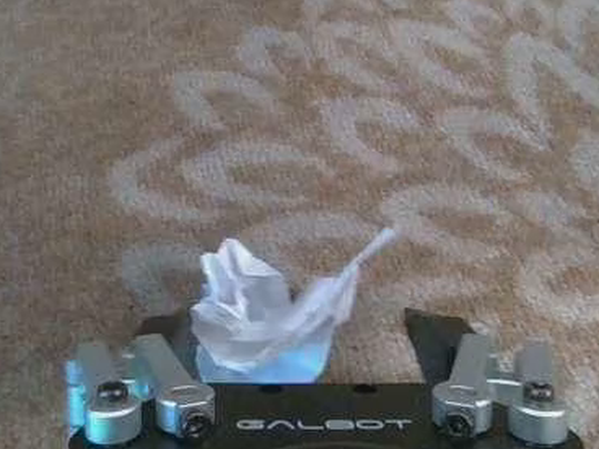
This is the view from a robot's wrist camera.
Q1. If you stretched a string from the carpet near (x=4, y=113) straight to point (x=227, y=100), how long would it be? Round it. Write numbers in words.
A1. eleven centimetres

Q2. Does the carpet near (x=4, y=113) lie farther from the camera than point (x=583, y=425)? Write 1 for yes and 0 for no.
A2. 1

Q3. How far is point (x=492, y=161) from me, looking through this camera? Round it. Write numbers in words.
A3. twenty-nine centimetres

Q4. If you stretched a string from point (x=157, y=155) straight to point (x=135, y=202), how long would it be? Round it. Write numbers in words.
A4. three centimetres

Q5. Distance of point (x=227, y=100) from the lens? Round it. Write numbers in words.
A5. thirty centimetres

Q6. ok so point (x=549, y=78) and point (x=453, y=223), which one is further away from the camera in this shot
A6. point (x=549, y=78)

